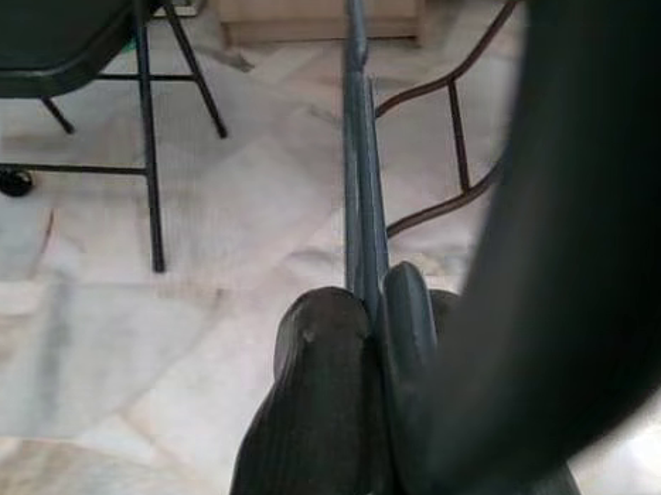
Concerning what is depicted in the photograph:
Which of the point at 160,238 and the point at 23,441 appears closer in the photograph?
the point at 23,441

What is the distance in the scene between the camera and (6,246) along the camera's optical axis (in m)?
1.168

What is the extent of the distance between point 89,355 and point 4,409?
5.84 inches

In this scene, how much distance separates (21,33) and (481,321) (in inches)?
40.73

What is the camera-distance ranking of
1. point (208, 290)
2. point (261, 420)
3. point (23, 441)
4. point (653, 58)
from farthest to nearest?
point (208, 290), point (23, 441), point (261, 420), point (653, 58)

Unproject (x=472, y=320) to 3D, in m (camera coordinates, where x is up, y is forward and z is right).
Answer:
(-0.010, 0.078, 0.019)

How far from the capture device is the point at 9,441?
2.867 feet

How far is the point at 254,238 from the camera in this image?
112.4 cm

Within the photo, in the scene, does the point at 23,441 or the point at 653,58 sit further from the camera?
the point at 23,441

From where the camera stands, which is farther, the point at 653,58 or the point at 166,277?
the point at 166,277

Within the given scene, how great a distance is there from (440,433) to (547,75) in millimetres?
43

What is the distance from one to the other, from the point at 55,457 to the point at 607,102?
96.7cm

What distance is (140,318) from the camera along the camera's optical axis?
3.319 ft

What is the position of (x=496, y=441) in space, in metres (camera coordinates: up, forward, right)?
(-0.022, 0.064, 0.019)

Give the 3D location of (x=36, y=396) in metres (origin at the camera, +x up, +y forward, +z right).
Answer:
(-0.242, 0.923, -0.476)

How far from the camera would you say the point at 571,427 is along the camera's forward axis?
2.44 inches

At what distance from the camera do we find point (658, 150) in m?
0.052

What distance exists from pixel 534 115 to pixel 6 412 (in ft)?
3.401

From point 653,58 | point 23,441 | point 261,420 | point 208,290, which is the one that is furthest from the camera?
point 208,290

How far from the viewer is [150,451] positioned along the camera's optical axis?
845 mm

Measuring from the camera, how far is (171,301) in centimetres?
103.1

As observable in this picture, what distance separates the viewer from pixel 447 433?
69mm
